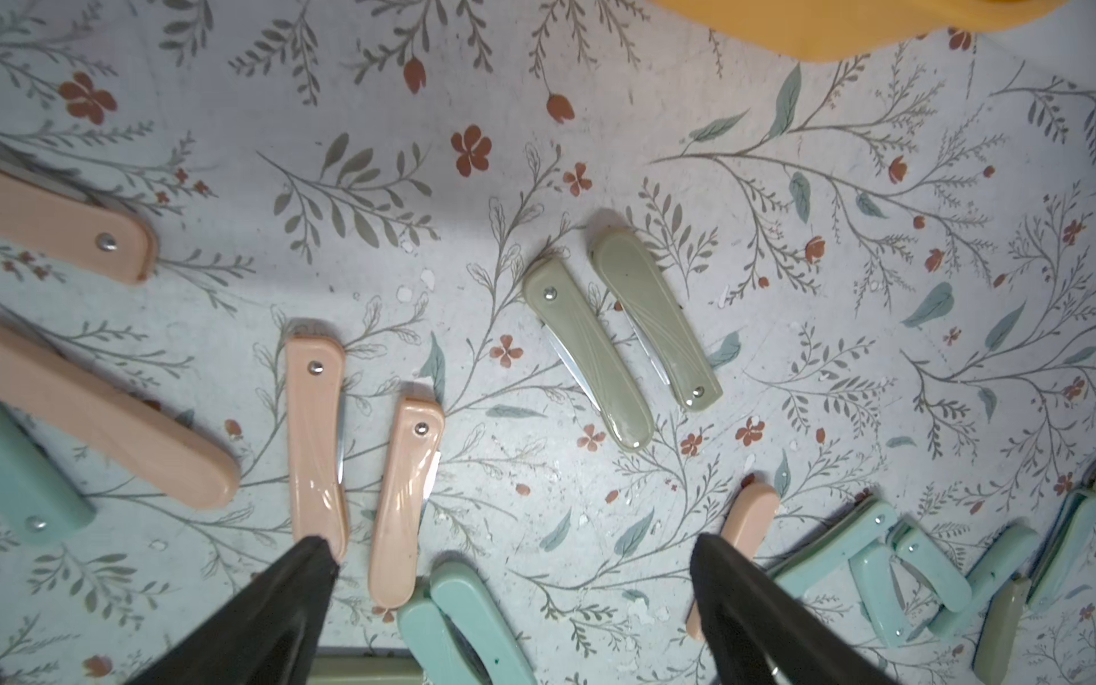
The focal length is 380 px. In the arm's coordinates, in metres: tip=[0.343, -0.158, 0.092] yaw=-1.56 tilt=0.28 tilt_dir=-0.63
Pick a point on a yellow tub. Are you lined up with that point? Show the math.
Yellow tub: at (808, 29)
Spot straight below the gripper: (489, 406)
Gap right in the image ≈ 0.114 m
Gap up in the image ≈ 0.139 m
Image right, in the arm's axes = (cos(yaw), sin(yaw)) = (cos(-1.56), sin(-1.56)) = (0.011, -1.000)
Image up, in the arm's axes = (-sin(yaw), cos(yaw)) = (1.000, 0.011)
Move = gap right * image right + gap up * image up = 0.114 * (0.011, -1.000) + 0.139 * (1.000, 0.011) = (0.140, -0.112) m
New position = tip + move = (0.343, -0.158) + (0.140, -0.112) = (0.483, -0.270) m
Length of the move = sqrt(0.140^2 + (-0.112)^2) = 0.179 m
Lined up (within 0.02 m)? 0.179 >= 0.02, so no
